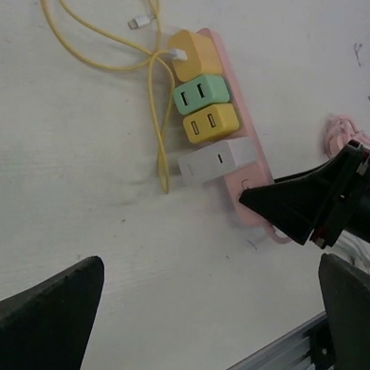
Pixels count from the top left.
How far would my fingertips travel in a straight line to get to the strip near 248,137?
0.225 meters
